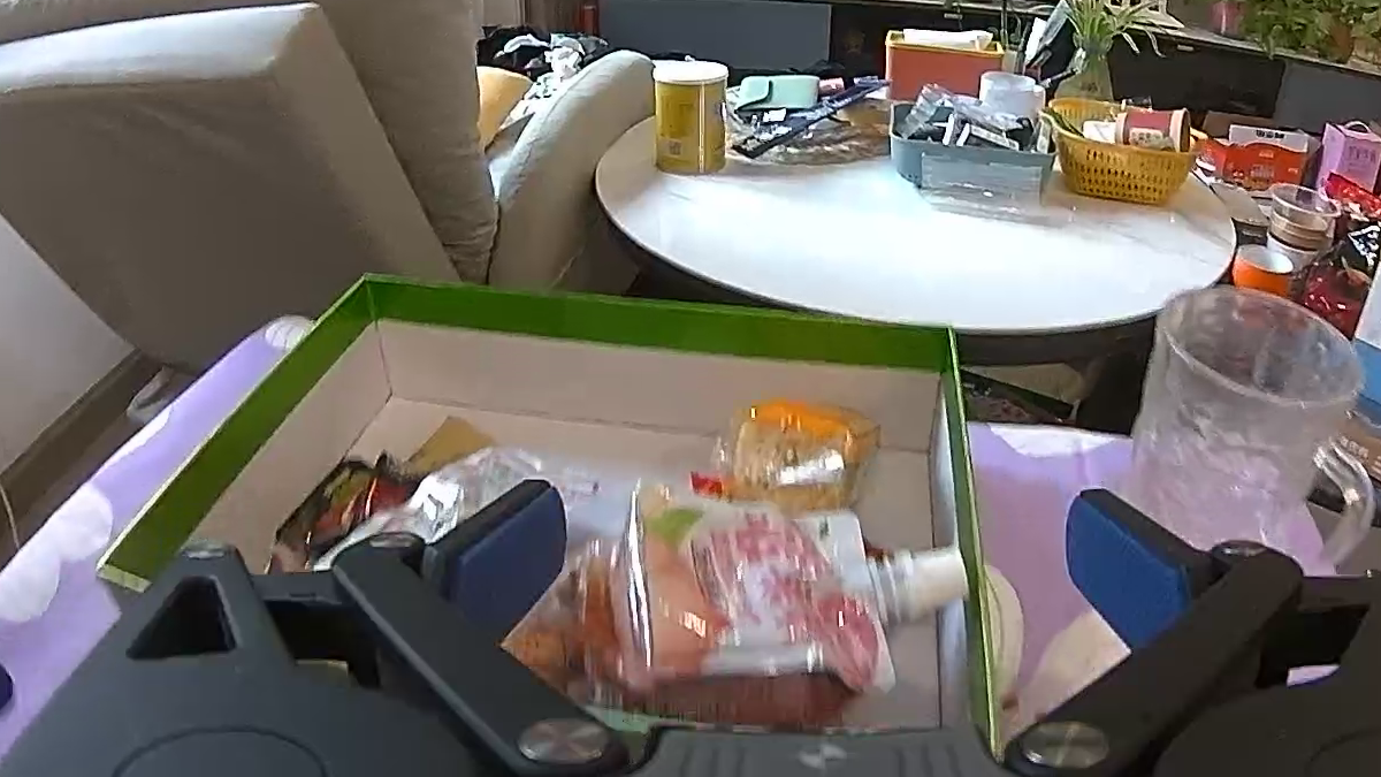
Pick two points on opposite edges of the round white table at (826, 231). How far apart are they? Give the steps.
Real span ≈ 63.4 cm
Opposite edges: (605, 208), (1221, 273)
Span in the image = √((1221 − 605)² + (273 − 208)²) = 619 px
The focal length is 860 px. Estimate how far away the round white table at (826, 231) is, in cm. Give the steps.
Depth = focal length × real span / span in the image = 860 × 63.4 / 619 = 88.1 cm
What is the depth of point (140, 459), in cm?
31.9
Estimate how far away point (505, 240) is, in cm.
79.9
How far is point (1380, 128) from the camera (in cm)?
211.4
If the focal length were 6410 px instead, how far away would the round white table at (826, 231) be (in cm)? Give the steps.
Depth = focal length × real span / span in the image = 6410 × 63.4 / 619 = 656.5 cm
